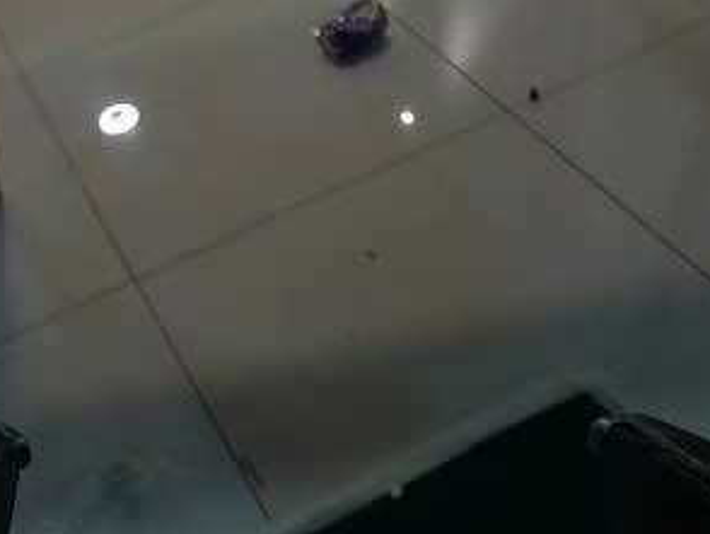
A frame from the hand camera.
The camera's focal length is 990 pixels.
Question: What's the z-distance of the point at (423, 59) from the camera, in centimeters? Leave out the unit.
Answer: 148.6

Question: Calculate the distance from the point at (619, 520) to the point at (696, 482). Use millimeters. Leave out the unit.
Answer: 16

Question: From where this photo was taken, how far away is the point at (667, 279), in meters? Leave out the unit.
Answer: 1.141

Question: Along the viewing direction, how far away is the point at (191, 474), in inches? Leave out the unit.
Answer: 40.2

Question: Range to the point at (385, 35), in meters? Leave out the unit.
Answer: 1.541

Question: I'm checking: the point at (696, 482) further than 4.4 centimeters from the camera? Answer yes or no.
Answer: yes

